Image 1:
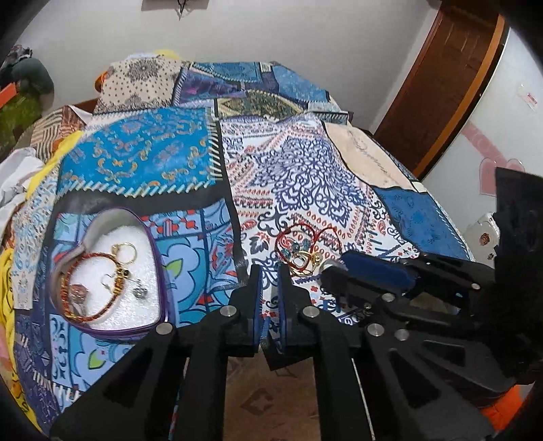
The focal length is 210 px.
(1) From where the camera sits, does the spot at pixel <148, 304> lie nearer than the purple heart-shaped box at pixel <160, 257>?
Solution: yes
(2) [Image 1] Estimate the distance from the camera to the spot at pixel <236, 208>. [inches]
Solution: roughly 7.2in
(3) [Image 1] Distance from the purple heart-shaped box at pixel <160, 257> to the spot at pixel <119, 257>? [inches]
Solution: roughly 1.4in
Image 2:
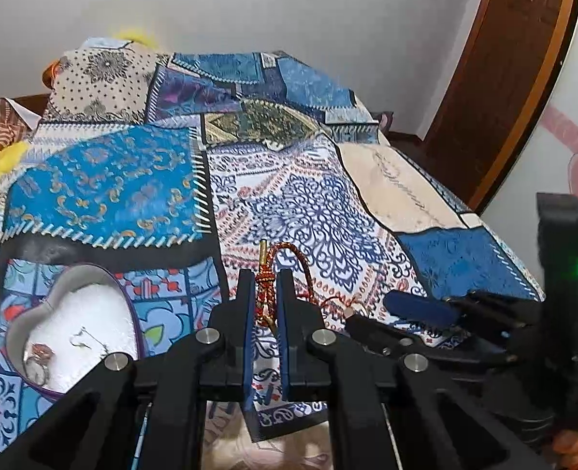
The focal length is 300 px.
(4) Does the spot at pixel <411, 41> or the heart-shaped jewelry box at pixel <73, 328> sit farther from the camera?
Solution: the spot at pixel <411, 41>
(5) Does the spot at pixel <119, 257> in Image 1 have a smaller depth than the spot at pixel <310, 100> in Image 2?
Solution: yes
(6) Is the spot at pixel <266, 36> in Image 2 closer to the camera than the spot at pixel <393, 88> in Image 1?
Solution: yes
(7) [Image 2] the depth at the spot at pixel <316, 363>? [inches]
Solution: roughly 3.0in
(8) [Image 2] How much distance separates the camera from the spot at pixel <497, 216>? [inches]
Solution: roughly 43.3in
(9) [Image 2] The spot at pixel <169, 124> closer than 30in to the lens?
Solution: yes
